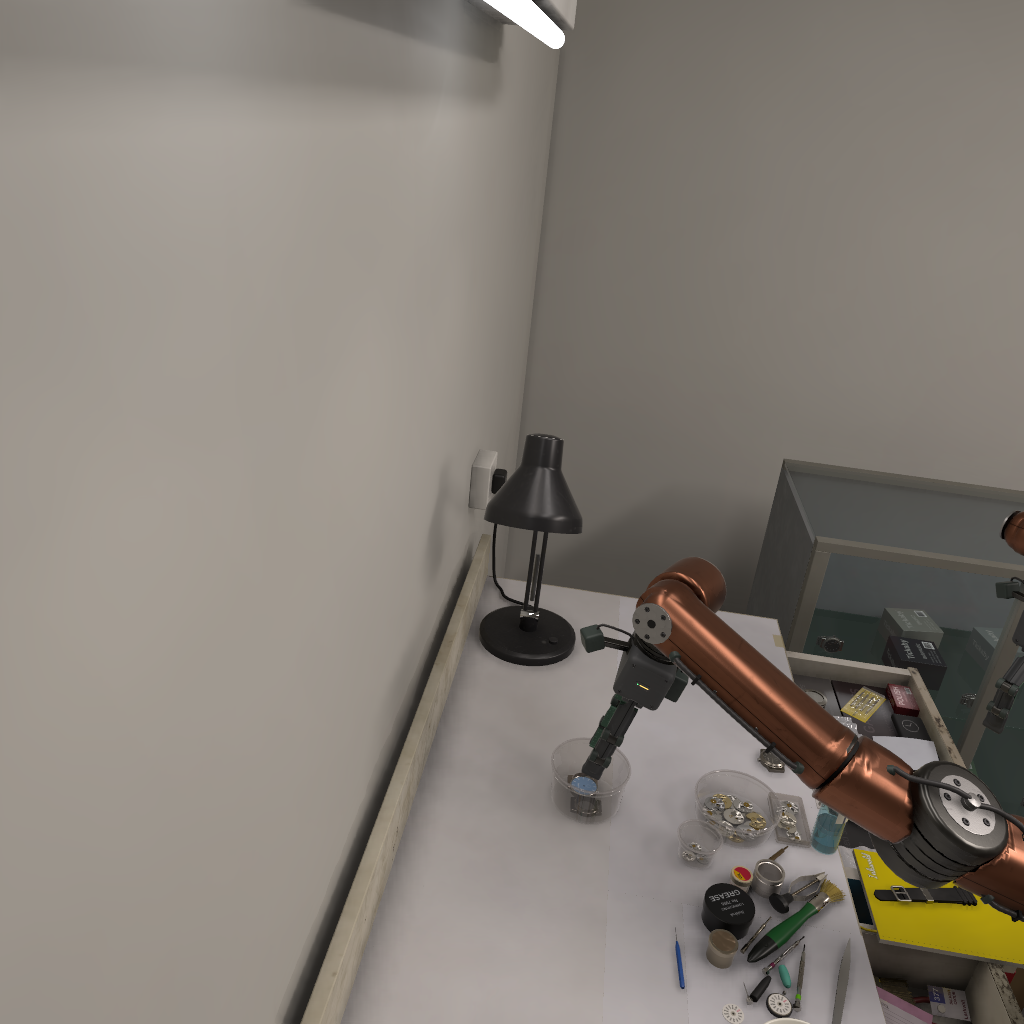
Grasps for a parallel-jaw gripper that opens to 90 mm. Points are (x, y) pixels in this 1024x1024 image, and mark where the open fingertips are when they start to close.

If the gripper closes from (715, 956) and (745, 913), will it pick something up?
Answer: No

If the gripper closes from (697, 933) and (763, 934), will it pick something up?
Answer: Yes

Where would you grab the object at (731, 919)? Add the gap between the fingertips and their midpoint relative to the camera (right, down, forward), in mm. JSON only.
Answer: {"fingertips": [[693, 924], [761, 935]], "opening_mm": 79, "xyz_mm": [250, 485, 1016]}

